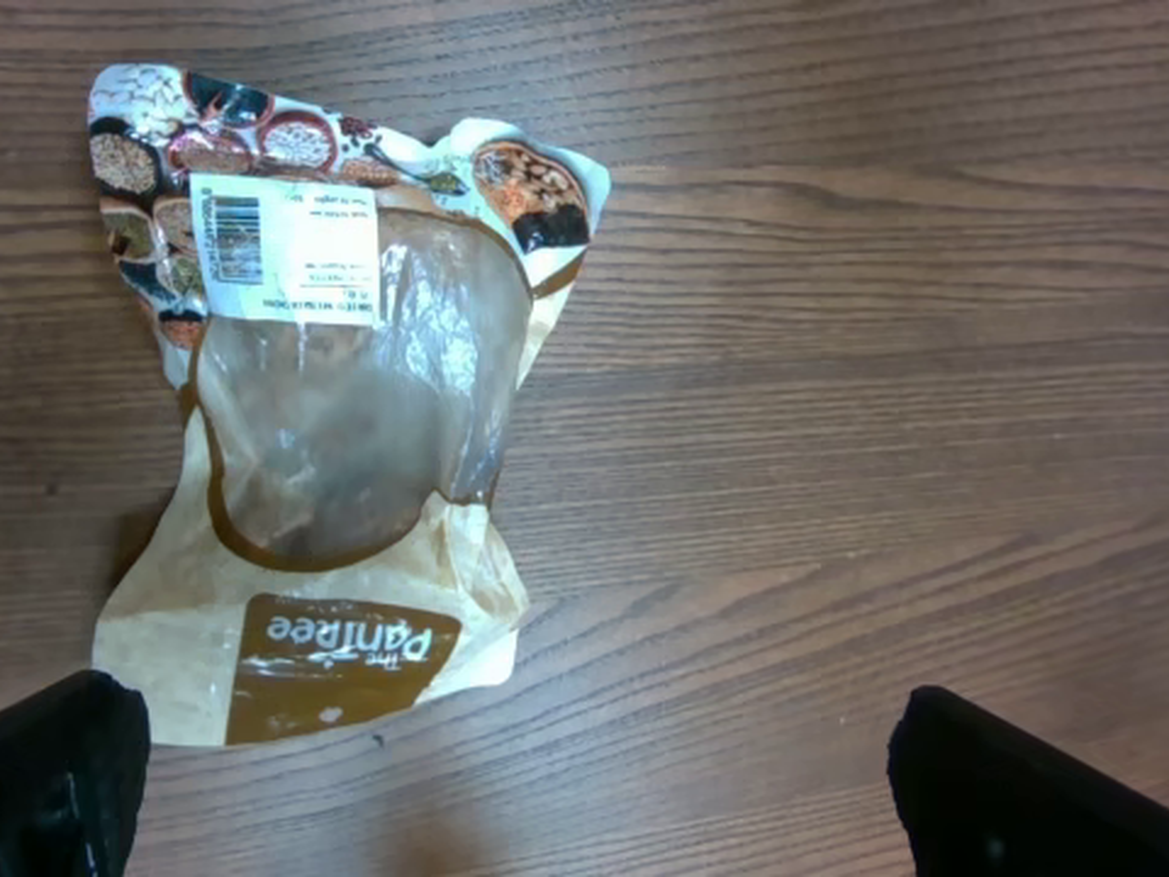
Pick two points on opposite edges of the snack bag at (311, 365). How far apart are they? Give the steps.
Real span: about 20.8 cm
Edges: (248, 741), (353, 117)
Span in the image = sqrt((353 - 248)^2 + (741 - 117)^2) = 633 px
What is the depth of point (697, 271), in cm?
29.9
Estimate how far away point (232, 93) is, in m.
0.207
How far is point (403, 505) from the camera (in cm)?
25.1
